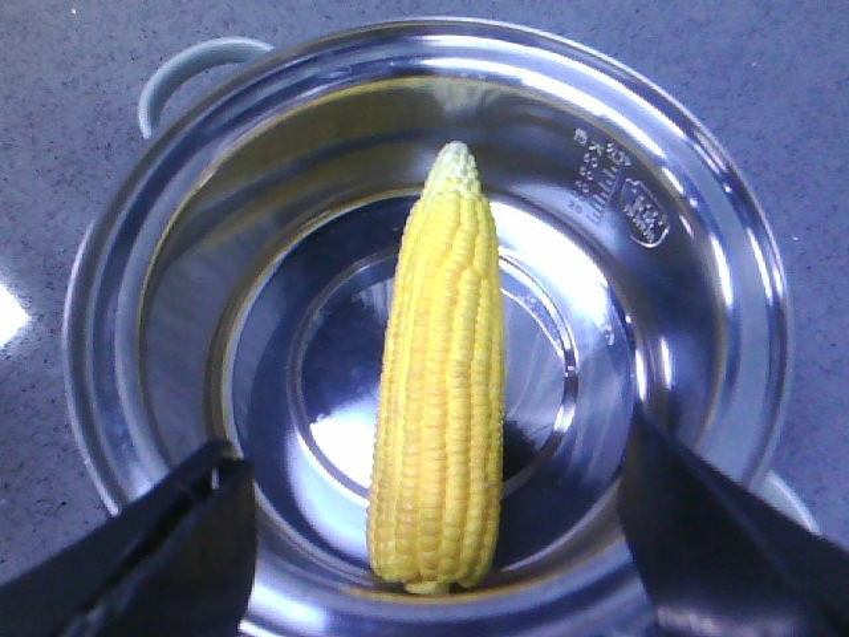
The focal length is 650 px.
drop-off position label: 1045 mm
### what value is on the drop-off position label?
1045 mm

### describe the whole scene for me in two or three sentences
a yellow ear of corn lies inside a shiny, round metal pot with pale handles. the pot sits on a speckled bluish-grey surface. two dark, blurry gripper fingers poke in from the bottom corners.

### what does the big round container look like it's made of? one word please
metal

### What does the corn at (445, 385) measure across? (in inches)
1.8

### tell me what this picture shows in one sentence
it's a view from above of a single ear of corn in a shiny metal pot, with dark gripper fingers at the bottom edges.

